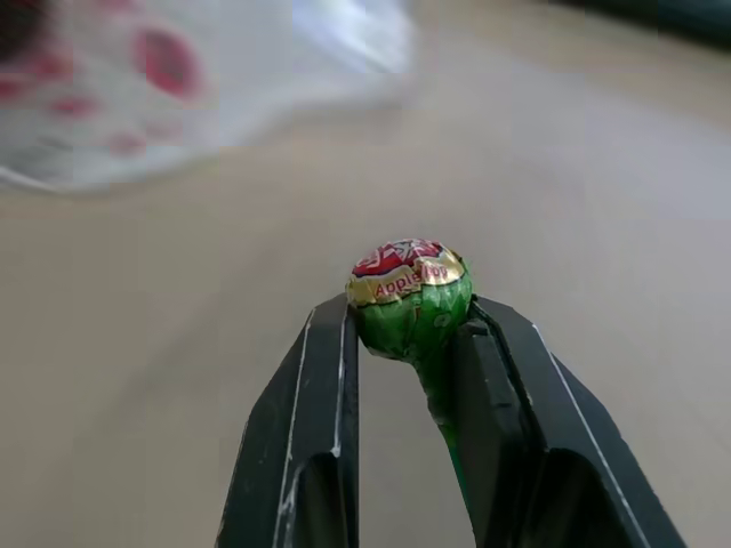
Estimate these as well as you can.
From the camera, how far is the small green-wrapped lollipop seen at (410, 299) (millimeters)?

82 millimeters

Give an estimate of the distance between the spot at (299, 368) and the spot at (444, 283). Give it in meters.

0.031 meters

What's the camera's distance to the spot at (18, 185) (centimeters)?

17.6 centimeters

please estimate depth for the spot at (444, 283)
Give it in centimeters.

8.4 centimeters

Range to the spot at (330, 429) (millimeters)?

60 millimeters

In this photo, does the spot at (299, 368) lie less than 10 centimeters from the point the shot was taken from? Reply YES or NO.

YES

